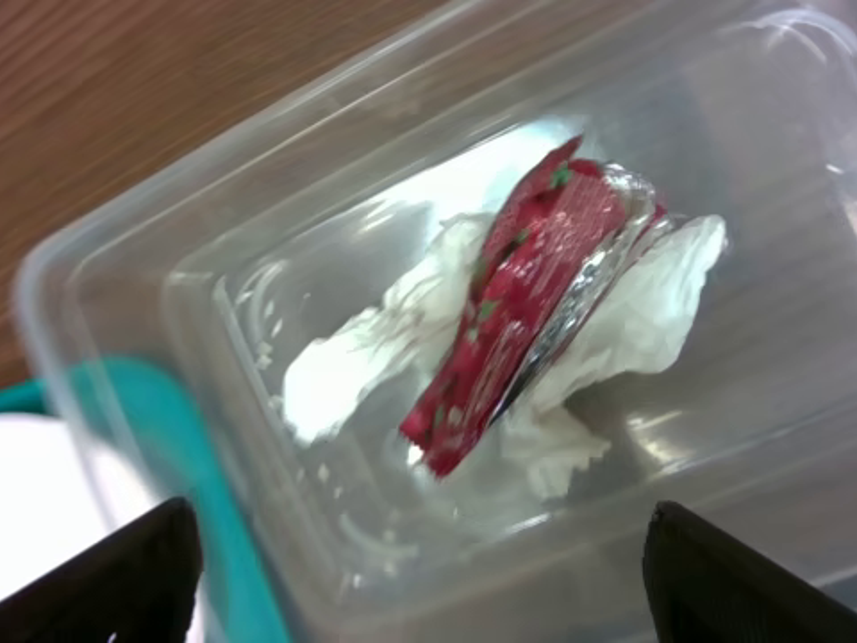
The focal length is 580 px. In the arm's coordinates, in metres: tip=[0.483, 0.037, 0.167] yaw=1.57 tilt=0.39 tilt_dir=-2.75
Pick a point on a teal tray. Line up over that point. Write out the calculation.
Teal tray: at (161, 411)
Spot straight below the gripper: (470, 394)
Error right in the image ~ -0.145 m
Error up in the image ~ -0.021 m
Image right, in the arm's axes = (cos(yaw), sin(yaw)) = (cos(1.57), sin(1.57)) = (0.001, 1.000)
Image up, in the arm's axes = (-sin(yaw), cos(yaw)) = (-1.000, 0.001)
Move = error right * image right + error up * image up = -0.145 * (0.001, 1.000) + (-0.021) * (-1.000, 0.001) = (0.021, -0.145) m
Target = tip + move = (0.483, 0.037) + (0.021, -0.145) = (0.504, -0.108) m
Distance to move = sqrt(0.021**2 + (-0.145)**2) = 0.147 m
Lined up before moving (within 0.02 m)? 0.147 >= 0.02, so no
